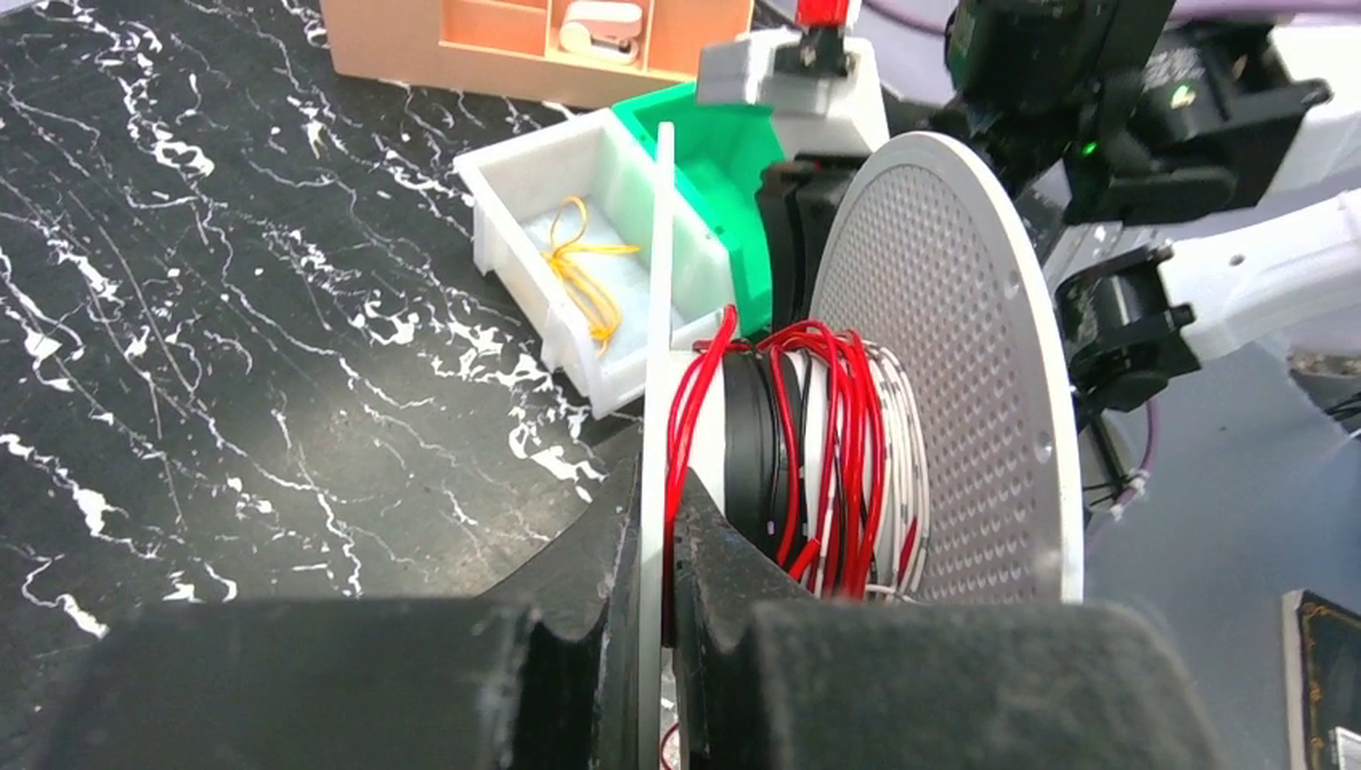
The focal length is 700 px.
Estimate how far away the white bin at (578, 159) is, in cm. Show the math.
Physical size ≈ 19.6 cm
Opposite edges: (546, 128), (606, 412)
Size in pixels = √((606 - 546)² + (412 - 128)²) = 290 px
Depth = focal length · physical size / size in pixels = 700 · 19.6 / 290 = 47.3 cm
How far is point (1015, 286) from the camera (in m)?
0.121
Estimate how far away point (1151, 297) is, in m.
0.425
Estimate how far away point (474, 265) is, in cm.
49.4
